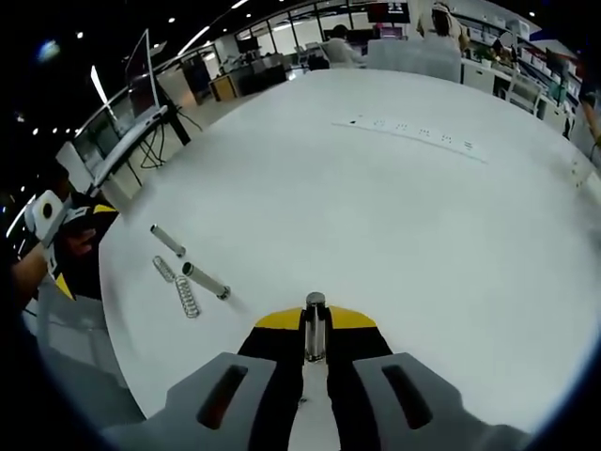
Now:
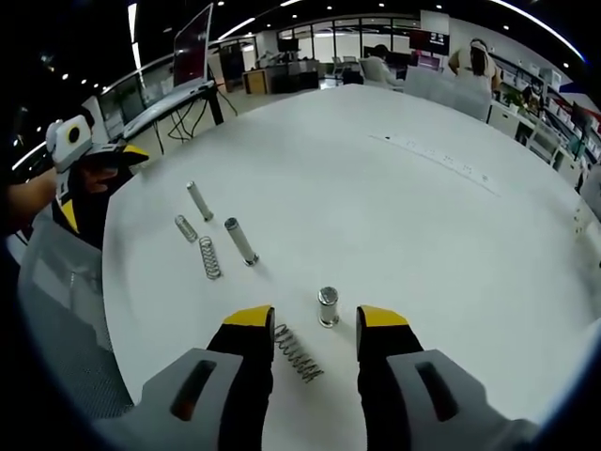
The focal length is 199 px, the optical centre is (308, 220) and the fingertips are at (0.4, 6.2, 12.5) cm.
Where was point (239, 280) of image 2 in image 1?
[216, 314]
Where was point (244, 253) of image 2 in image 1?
[213, 289]
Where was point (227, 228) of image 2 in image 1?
[186, 274]
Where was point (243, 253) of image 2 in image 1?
[212, 289]
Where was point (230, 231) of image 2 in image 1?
[189, 276]
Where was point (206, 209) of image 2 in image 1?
[176, 246]
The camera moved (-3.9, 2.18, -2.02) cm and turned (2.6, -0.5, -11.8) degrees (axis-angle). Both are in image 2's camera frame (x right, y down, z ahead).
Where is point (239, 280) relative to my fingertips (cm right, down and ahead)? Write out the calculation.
Match in image 1: (216, 314)
Lens distortion: too large to triangulate
Depth ≈ 18.2 cm
Right of the camera ≈ -6.8 cm
Down from the camera ≈ 5.9 cm
Offset = (right, down, depth) - fingertips = (-6.8, 5.9, 18.2) - (0.4, 6.2, 12.5) = (-7.2, -0.3, 5.7) cm
Between the fingers? no
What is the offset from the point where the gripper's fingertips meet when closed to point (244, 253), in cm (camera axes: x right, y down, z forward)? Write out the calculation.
Match in image 1: (213, 289)
Lens distortion: too large to triangulate
Depth ≈ 18.2 cm
Right of the camera ≈ -6.2 cm
Down from the camera ≈ 3.1 cm
Offset = (right, down, depth) - fingertips = (-6.2, 3.1, 18.2) - (0.4, 6.2, 12.5) = (-6.6, -3.1, 5.7) cm
Between the fingers? no
